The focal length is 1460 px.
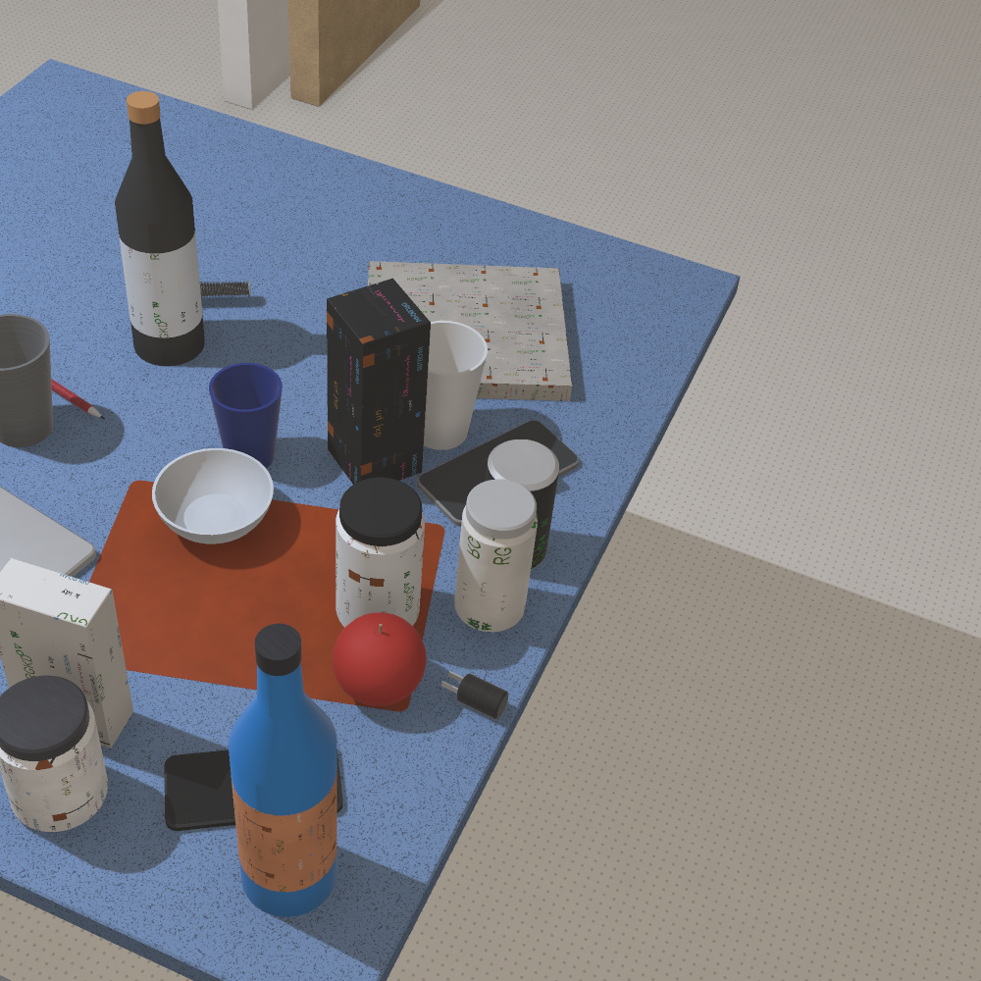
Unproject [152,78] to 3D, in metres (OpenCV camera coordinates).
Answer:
(-0.840, -1.022, 3.617)

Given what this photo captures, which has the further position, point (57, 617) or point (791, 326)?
point (791, 326)

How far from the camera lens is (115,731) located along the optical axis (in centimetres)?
122.6

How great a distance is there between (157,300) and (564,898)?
1136 millimetres

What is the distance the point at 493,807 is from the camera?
226.0cm

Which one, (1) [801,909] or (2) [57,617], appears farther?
(1) [801,909]

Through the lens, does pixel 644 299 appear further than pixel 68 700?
Yes

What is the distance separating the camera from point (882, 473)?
2841 millimetres

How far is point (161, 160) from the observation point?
1.408 metres

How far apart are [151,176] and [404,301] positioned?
0.285m

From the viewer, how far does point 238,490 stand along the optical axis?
143.0cm

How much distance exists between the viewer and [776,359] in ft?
10.020

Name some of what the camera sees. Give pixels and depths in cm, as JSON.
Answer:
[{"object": "bowl", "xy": [213, 494], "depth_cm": 143.1}, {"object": "box", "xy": [377, 382], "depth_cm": 135.2}]

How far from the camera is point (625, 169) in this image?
350.0cm

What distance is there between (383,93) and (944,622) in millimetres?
1948

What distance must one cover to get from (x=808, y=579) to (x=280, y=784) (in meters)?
1.788

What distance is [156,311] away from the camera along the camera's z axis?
1.506 m

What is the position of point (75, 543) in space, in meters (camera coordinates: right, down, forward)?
(-0.390, 0.050, 1.365)
